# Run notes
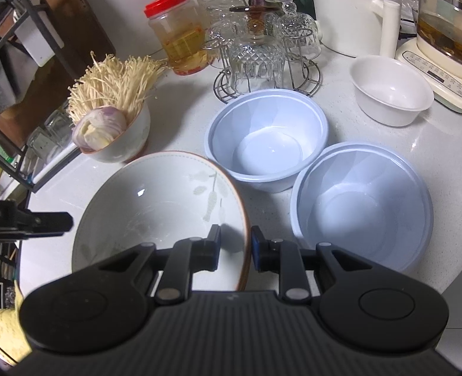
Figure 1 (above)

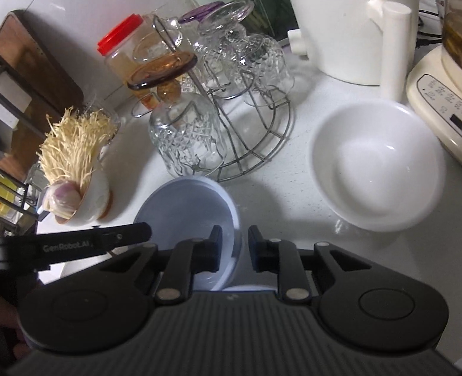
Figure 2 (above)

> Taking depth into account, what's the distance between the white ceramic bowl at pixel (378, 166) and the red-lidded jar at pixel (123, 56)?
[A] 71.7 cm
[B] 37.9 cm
B
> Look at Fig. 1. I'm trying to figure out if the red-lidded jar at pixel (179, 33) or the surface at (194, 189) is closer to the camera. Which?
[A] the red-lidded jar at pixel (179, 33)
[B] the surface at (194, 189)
B
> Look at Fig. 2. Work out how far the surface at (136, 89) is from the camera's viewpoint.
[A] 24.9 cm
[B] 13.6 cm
B
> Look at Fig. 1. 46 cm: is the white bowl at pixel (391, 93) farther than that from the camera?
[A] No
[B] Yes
A
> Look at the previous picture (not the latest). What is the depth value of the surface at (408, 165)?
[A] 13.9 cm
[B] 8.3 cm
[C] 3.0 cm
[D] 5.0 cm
A
